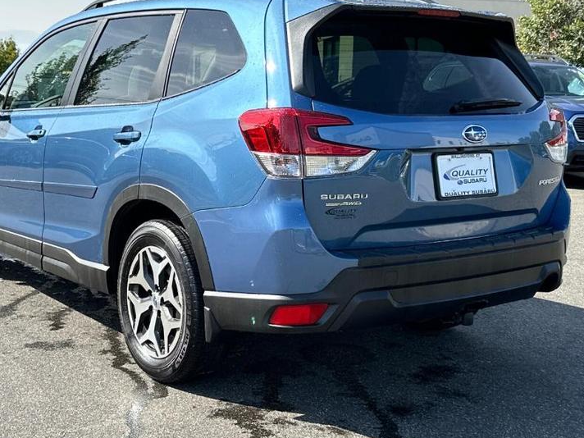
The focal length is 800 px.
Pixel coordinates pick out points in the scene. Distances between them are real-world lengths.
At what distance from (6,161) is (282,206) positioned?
2.61 metres

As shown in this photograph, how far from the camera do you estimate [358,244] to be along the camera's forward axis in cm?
329

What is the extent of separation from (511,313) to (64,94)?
10.2ft

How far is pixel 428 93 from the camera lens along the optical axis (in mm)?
3545

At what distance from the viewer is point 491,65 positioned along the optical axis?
3898 mm

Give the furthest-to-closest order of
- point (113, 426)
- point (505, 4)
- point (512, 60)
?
1. point (505, 4)
2. point (512, 60)
3. point (113, 426)

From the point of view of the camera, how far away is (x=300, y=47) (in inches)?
130

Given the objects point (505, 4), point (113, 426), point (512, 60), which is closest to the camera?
point (113, 426)

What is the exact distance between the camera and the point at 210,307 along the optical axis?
136 inches

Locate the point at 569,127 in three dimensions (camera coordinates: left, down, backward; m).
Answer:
(-3.92, -1.30, -11.44)

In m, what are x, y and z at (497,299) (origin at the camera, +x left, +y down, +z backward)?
(-0.94, 0.37, -3.70)

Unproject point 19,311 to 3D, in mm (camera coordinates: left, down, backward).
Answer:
(1748, 592, -5079)

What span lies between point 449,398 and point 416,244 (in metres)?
0.85

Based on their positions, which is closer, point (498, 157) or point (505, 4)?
point (498, 157)

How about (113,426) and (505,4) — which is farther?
(505,4)

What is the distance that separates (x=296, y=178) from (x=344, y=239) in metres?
0.33

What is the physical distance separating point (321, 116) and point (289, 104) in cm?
14

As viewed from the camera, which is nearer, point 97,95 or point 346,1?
point 346,1

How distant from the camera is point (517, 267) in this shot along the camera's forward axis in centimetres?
372

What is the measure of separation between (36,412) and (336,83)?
6.35 feet

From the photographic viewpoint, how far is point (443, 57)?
3.70 meters

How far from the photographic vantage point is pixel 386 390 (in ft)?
12.7

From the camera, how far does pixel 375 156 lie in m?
3.28
